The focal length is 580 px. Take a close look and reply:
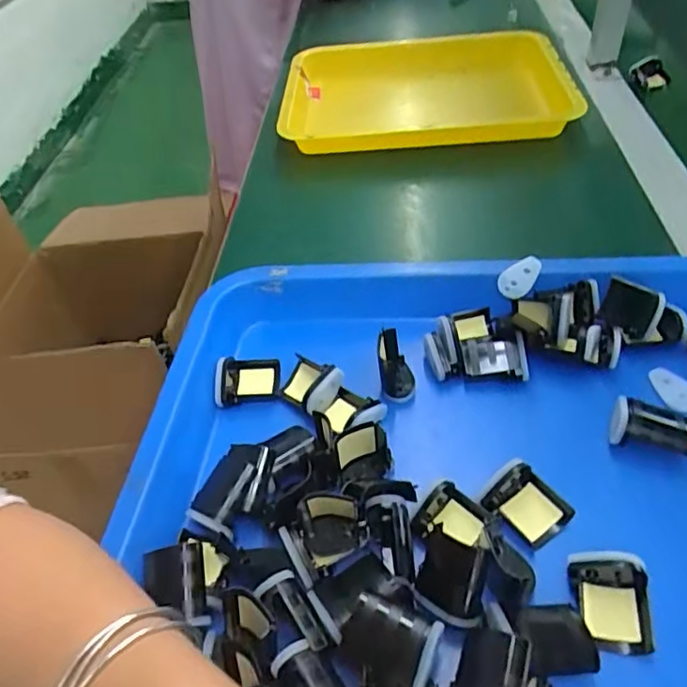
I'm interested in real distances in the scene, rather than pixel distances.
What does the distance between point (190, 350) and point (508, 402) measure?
0.719 ft

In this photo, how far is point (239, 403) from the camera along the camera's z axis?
1.326ft

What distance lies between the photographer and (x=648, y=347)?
1.305ft

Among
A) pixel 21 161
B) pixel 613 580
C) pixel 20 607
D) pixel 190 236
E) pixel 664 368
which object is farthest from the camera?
pixel 21 161

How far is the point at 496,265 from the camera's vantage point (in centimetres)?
42.6

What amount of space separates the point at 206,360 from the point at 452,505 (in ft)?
0.631

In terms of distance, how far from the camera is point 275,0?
3.730 ft

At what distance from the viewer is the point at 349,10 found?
3.503 ft

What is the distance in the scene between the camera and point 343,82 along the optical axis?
2.573ft

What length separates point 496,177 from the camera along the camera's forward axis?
63.1 centimetres

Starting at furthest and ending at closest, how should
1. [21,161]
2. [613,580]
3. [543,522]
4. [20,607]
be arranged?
[21,161], [543,522], [613,580], [20,607]

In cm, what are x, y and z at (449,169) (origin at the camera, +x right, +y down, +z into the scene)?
(11.3, -18.7, 62.5)

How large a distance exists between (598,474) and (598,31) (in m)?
0.623

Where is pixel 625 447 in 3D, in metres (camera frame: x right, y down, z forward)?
(0.171, 0.063, 0.353)

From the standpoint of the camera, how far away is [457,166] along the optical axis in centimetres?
62.7

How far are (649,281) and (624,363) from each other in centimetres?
6.4

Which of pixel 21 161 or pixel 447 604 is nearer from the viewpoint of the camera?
pixel 447 604

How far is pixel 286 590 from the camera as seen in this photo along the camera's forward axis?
0.923 ft

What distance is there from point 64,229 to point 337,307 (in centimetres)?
94.3

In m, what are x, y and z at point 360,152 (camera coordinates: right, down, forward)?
(0.019, -0.210, 0.640)

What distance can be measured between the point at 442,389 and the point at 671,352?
0.156 m

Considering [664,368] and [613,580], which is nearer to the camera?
[613,580]

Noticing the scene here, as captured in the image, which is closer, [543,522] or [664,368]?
[543,522]
